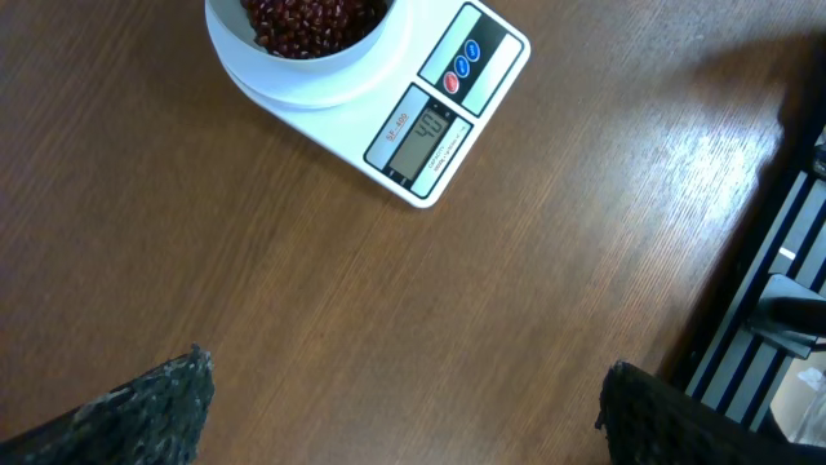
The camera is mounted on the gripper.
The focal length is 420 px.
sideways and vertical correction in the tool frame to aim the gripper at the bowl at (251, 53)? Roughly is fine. You'd move 0.10 m to the left and 0.06 m up.
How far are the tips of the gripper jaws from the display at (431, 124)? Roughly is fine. 0.24 m, roughly.
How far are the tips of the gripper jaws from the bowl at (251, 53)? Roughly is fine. 0.24 m, roughly.
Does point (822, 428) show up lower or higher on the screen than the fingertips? Point (822, 428) is lower in the image.
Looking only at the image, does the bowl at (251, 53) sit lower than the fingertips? No.
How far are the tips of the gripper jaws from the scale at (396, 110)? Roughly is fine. 0.24 m, roughly.
